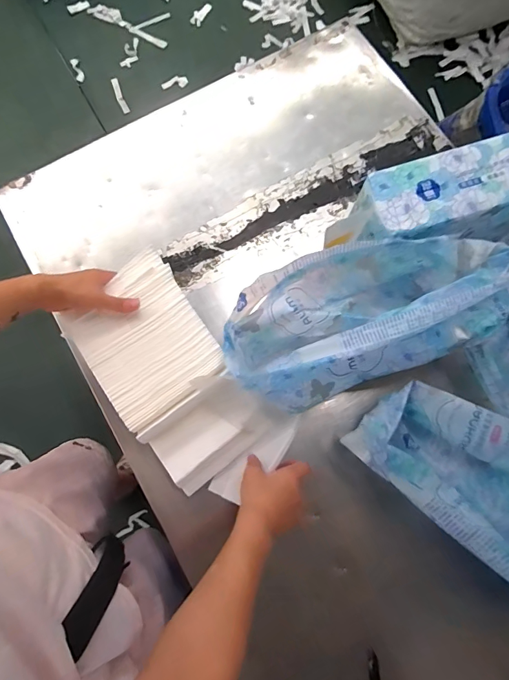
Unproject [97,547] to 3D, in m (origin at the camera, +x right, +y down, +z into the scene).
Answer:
(-0.198, 0.259, 0.492)

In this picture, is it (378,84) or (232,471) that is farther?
(378,84)

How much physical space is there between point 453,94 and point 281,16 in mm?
763

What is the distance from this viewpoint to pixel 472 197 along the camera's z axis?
0.51 m

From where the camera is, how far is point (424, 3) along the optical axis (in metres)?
1.55

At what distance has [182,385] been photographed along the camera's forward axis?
0.51 m

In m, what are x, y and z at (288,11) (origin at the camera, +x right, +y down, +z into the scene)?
(0.134, -1.358, 1.709)

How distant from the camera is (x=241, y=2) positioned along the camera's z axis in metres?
1.73

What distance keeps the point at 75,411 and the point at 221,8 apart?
174.4 centimetres

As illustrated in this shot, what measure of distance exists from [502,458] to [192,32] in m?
1.93

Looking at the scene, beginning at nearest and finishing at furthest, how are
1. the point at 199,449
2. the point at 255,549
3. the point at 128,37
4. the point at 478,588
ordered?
the point at 255,549, the point at 199,449, the point at 478,588, the point at 128,37

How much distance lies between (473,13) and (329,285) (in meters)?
1.69

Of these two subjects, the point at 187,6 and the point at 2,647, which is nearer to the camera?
the point at 2,647

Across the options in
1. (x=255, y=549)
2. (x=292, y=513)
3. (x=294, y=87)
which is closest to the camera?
(x=255, y=549)

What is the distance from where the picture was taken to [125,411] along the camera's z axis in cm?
50.2

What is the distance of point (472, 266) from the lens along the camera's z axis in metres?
0.51

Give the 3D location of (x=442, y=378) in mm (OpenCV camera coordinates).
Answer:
(285, 60, 640)

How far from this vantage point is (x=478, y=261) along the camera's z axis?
0.51 meters

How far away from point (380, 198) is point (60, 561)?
55.7cm

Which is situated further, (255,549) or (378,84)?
(378,84)

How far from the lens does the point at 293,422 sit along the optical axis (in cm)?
57.8

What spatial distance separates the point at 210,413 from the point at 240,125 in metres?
0.52

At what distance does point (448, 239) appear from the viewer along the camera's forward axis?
1.658 ft
